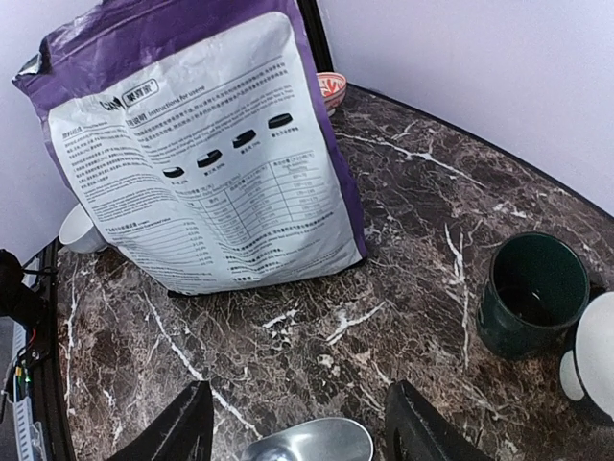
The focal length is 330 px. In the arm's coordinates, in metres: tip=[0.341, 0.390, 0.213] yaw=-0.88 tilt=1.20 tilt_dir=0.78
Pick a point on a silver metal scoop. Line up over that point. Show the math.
Silver metal scoop: at (327, 439)
Spot straight below the gripper: (349, 442)
Gap right in the picture ≈ -0.015 m
Gap up in the picture ≈ 0.004 m
Picture right, in the arm's axes = (cos(yaw), sin(yaw)) = (cos(-0.88), sin(-0.88)) = (0.637, -0.771)
Picture up, in the arm's axes = (-sin(yaw), cos(yaw)) = (0.771, 0.637)
Move = gap right × picture right + gap up × picture up = -0.015 × (0.637, -0.771) + 0.004 × (0.771, 0.637) = (-0.006, 0.014) m
Goal = tip + move = (0.341, 0.390) + (-0.006, 0.014) = (0.335, 0.404) m
Length of the move = √((-0.006)² + 0.014²) = 0.015 m
Lined up before the move (within 0.02 m)? 0.015 < 0.02, so yes
